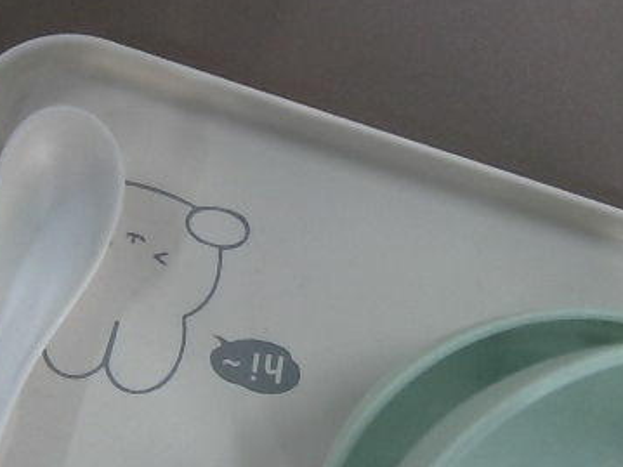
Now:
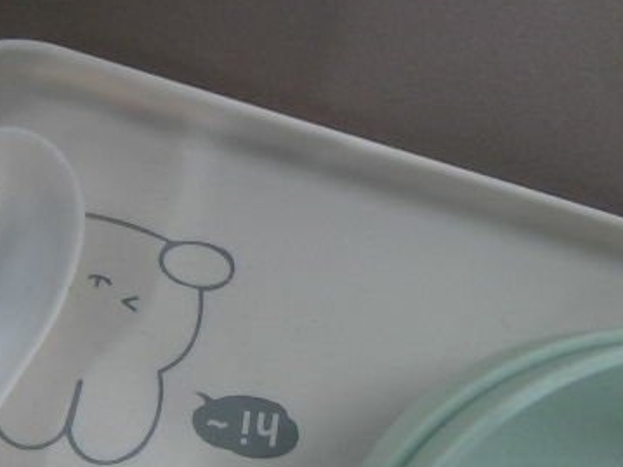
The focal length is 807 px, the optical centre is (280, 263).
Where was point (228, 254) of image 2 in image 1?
[244, 219]
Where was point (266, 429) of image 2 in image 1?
[272, 369]
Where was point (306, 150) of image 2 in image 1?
[312, 132]
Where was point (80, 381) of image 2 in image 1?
[117, 321]
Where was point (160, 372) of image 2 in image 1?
[184, 317]
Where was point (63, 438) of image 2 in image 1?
[101, 369]
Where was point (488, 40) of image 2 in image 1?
[472, 42]
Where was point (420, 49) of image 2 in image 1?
[413, 48]
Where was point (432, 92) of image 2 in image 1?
[423, 85]
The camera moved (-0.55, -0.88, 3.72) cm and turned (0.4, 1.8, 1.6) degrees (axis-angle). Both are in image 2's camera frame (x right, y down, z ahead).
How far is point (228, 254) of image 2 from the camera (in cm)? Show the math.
In image 1: (244, 219)
Lens distortion: small
With the camera's turn undone = (244, 219) rotated by (-0.4, -1.8, -1.6) degrees = (217, 226)
Shift in y = 226 − 254 = -28 px
Pixels from centre = 226 − 263 = -37 px
Depth = (focal length × move down − pixels from centre × move ahead) ÷ shift = (807 × (-0.88) − (-37) × 3.72) ÷ (-28) = (-710.16 − (-137.64)) ÷ (-28) = -572.52 ÷ (-28) = 20.4 cm
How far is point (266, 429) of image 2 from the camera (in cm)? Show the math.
In image 1: (272, 369)
Lens distortion: small
With the camera's turn undone = (272, 369) rotated by (-0.4, -1.8, -1.6) degrees = (250, 375)
Shift in y = 375 − 429 = -54 px
Pixels from centre = 375 − 263 = 112 px
Depth = (focal length × move down − pixels from centre × move ahead) ÷ shift = (807 × (-0.88) − 112 × 3.72) ÷ (-54) = (-710.16 − 416.64) ÷ (-54) = -1126.8 ÷ (-54) = 20.9 cm
